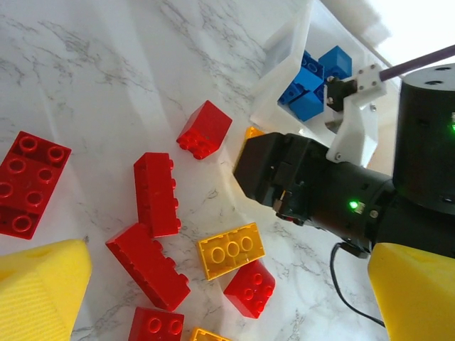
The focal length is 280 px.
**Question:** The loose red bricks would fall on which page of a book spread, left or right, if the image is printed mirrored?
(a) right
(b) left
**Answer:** (a) right

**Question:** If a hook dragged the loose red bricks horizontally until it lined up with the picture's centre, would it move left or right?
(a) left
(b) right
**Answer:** (b) right

